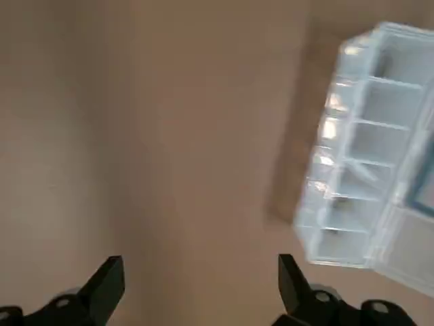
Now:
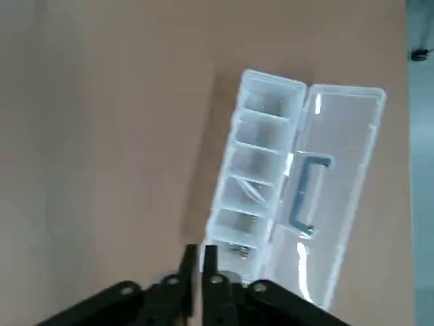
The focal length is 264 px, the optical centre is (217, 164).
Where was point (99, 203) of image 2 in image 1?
[171, 193]
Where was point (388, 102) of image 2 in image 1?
out of view
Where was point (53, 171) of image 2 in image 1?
[111, 163]
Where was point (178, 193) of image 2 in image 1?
[261, 174]
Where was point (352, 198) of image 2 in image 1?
out of view
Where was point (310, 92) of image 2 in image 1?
out of view
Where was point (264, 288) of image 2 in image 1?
on the gripper
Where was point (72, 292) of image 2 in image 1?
[152, 282]
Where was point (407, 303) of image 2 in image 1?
out of view
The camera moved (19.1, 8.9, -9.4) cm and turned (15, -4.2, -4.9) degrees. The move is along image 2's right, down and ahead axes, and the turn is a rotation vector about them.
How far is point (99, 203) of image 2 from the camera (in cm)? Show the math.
In image 1: (171, 193)
Lens distortion: small
With the camera's turn undone = (171, 193) rotated by (-15, 4.2, 4.9) degrees = (183, 262)
Parallax in x = 183 - 99 = 84 px
Pixels from centre = 183 - 217 = -34 px
Depth = (focal length * move right - pixels from centre * move ahead) / parallax = (264 * 19.1 - (-34) * (-9.4)) / 84 = (5042.4 - 319.6) / 84 = 4722.8 / 84 = 56.2 cm
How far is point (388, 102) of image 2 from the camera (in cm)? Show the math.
In image 1: out of view, so can't triangulate
Depth by eye: about 52.1 cm
